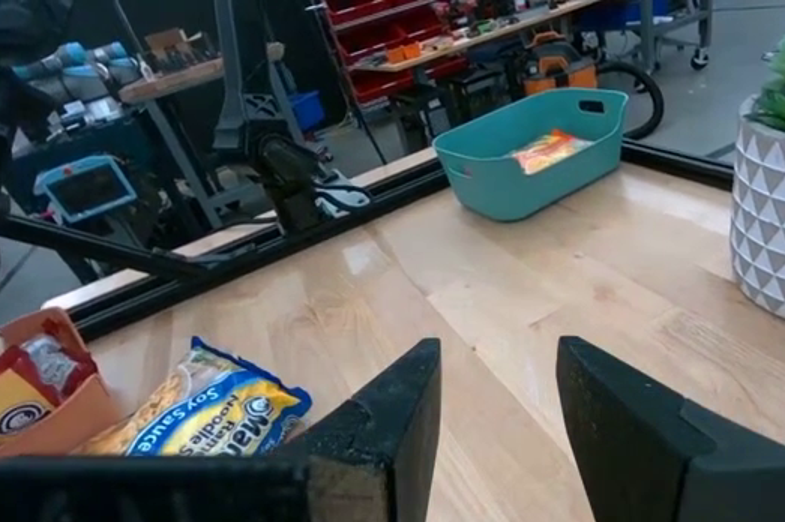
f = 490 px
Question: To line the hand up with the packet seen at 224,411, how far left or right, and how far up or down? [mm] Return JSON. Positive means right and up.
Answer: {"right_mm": -156, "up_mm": -137}

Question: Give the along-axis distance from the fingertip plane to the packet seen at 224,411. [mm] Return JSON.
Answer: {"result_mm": 163}

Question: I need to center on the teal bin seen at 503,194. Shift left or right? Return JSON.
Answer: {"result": "right"}

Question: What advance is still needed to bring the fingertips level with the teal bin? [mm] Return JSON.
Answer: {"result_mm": 395}

